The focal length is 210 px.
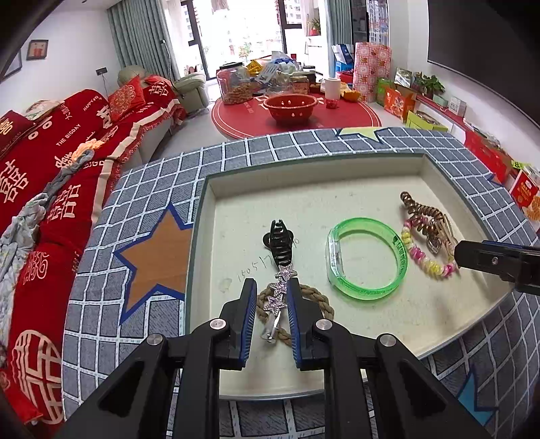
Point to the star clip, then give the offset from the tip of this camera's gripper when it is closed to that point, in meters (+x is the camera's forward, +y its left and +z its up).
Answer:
[278,297], offset (0.018, -0.004, -0.014)

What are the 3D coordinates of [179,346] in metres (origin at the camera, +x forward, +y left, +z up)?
(0.067, 0.037, -0.045)

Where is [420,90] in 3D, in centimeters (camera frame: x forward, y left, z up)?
(143.0, -159.1, 151.9)

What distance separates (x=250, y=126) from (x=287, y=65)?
62.8 cm

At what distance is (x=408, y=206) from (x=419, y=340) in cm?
12.7

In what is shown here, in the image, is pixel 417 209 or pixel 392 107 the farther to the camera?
pixel 392 107

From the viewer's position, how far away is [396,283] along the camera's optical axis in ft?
0.456

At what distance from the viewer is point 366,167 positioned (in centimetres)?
22.8

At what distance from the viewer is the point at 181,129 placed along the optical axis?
6.195 ft

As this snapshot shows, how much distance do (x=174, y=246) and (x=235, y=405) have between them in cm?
16.7

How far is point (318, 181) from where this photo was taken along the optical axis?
23.7cm

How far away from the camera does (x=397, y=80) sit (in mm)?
1644

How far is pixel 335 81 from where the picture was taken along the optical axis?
2.398 ft

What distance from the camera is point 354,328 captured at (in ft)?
0.445

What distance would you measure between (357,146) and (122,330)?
0.396 m

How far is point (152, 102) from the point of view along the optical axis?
134.5 cm

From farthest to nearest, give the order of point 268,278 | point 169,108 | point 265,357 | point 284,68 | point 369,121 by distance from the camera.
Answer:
1. point 169,108
2. point 284,68
3. point 369,121
4. point 268,278
5. point 265,357

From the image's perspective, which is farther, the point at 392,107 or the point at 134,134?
the point at 392,107
